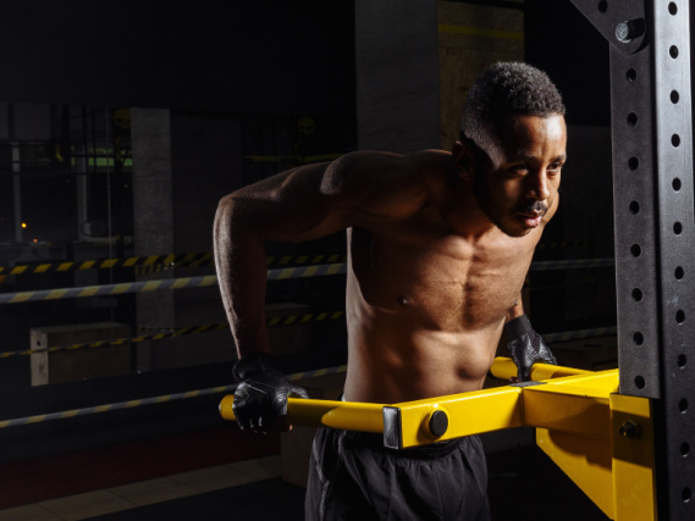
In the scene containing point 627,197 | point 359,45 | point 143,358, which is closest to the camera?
point 627,197

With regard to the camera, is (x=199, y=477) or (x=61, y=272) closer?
(x=199, y=477)

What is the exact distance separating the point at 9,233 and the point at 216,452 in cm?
600

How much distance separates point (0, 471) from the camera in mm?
5352

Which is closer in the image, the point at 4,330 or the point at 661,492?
the point at 661,492

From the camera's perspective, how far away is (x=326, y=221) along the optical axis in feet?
6.68

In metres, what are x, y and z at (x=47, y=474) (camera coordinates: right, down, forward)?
(-1.70, 1.21, 5.29)

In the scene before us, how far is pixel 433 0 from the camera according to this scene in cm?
512

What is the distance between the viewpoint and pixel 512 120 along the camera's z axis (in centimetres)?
179

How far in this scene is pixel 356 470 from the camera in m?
2.22

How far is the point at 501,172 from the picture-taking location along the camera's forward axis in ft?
6.02

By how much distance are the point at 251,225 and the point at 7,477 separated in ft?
12.5

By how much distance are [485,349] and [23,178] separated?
9.59 meters

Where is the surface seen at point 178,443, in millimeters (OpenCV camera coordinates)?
(-1067, 1160, 5908)

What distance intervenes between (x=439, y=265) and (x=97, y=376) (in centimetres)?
503

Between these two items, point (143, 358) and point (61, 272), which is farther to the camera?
point (61, 272)

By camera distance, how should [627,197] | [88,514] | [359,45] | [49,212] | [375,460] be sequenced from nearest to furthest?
[627,197] < [375,460] < [88,514] < [359,45] < [49,212]

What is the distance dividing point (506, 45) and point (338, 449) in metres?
3.66

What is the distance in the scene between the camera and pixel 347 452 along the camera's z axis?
2.23 m

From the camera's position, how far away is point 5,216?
34.4 feet

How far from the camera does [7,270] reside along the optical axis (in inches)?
219

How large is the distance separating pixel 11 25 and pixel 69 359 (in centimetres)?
227

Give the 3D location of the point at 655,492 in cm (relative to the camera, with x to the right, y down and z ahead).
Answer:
(46, 35, 140)
